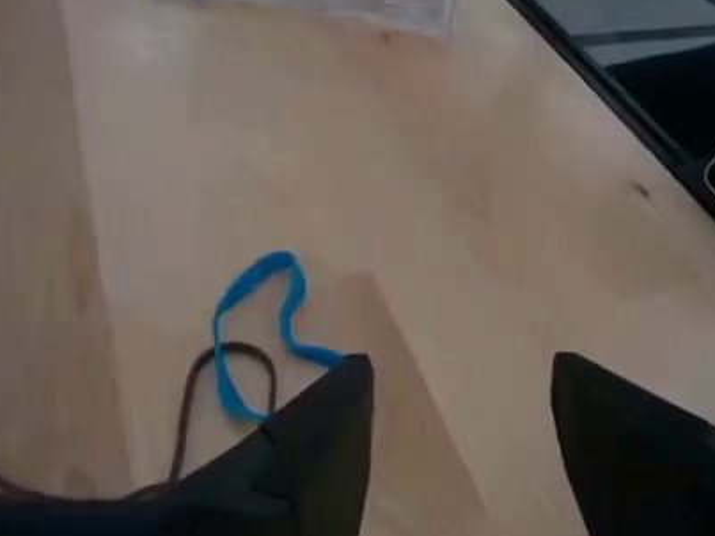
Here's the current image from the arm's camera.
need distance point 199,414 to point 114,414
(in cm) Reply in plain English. Just about 2cm.
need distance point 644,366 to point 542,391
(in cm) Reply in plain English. Just about 4cm.
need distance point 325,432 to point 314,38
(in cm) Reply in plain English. Just about 26cm.
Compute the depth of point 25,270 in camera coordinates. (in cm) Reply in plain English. Close to 19cm.
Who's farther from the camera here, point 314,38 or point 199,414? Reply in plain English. Looks like point 314,38.
